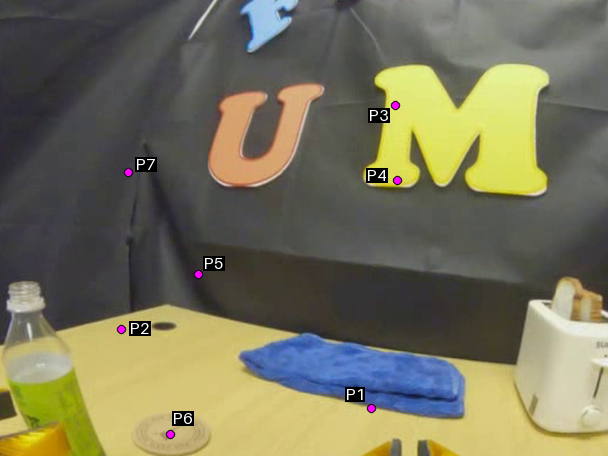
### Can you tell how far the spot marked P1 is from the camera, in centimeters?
45.0 centimeters

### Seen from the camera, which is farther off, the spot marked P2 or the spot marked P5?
The spot marked P5

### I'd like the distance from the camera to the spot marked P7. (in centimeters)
101.2 centimeters

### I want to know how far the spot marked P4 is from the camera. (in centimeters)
70.4 centimeters

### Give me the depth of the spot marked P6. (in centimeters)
35.8 centimeters

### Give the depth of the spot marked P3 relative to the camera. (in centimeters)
72.1 centimeters

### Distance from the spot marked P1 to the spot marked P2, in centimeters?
58.8 centimeters

